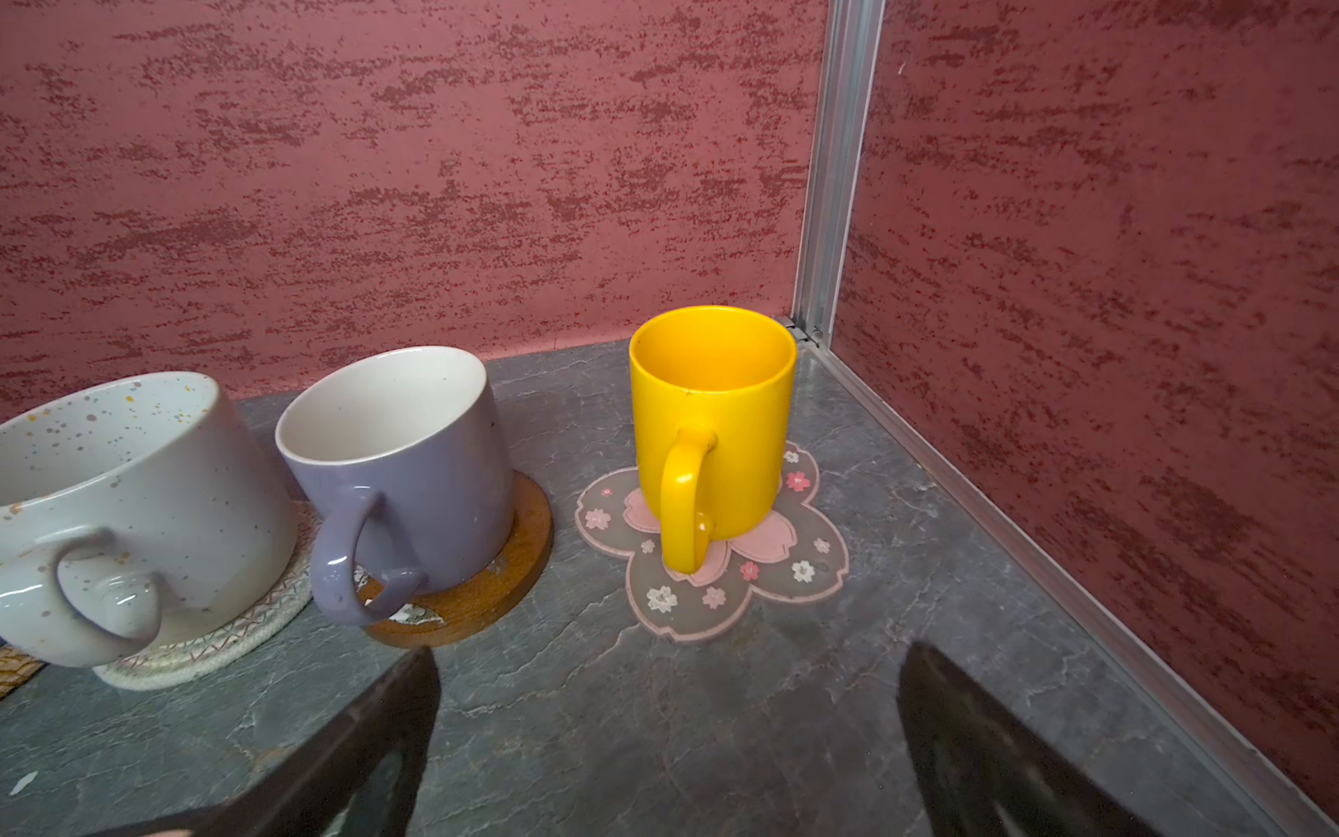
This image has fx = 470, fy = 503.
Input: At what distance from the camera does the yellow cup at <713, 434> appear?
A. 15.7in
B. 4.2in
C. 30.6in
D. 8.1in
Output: D
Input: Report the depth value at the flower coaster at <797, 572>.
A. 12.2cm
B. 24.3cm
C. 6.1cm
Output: B
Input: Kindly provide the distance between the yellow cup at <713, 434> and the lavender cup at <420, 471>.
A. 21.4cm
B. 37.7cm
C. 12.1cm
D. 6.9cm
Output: C
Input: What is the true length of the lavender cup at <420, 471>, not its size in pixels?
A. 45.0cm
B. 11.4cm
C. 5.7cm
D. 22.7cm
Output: B
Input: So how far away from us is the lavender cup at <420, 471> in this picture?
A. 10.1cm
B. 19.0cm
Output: B
